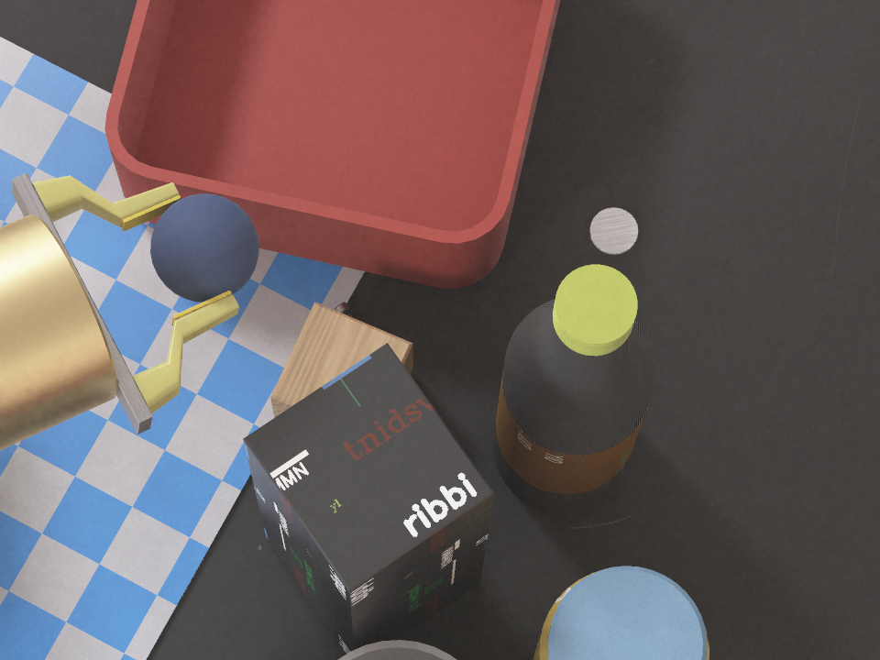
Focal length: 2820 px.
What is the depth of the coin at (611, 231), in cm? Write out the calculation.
True size ≈ 2.1 cm
Edges: (589, 231), (637, 231)
Size in the image = 637 - 589 = 48 px
Distance from the camera = focal length * true size / size in the image = 2820 * 2.1 / 48 = 123.4 cm
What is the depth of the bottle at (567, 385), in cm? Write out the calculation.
True size ≈ 5.8 cm
Edges: (504, 363), (644, 412)
Size in the image = sqrt((644 - 504)^2 + (412 - 363)^2) = 148 px
Distance from the camera = focal length * true size / size in the image = 2820 * 5.8 / 148 = 110.5 cm
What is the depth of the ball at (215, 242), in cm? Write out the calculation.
True size ≈ 3.9 cm
Edges: (152, 260), (256, 232)
Size in the image = sqrt((256 - 152)^2 + (260 - 232)^2) = 108 px
Distance from the camera = focal length * true size / size in the image = 2820 * 3.9 / 108 = 101.8 cm
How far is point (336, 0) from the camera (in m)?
1.293
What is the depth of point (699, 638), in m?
1.098
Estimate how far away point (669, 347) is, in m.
1.257
